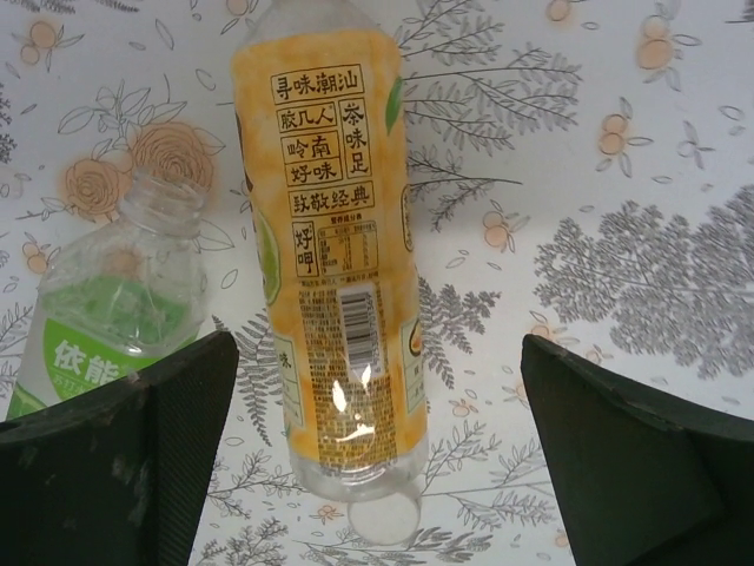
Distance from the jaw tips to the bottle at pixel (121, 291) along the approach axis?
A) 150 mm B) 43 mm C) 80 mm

B) 43 mm

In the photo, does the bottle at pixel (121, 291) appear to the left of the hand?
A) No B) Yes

B) Yes

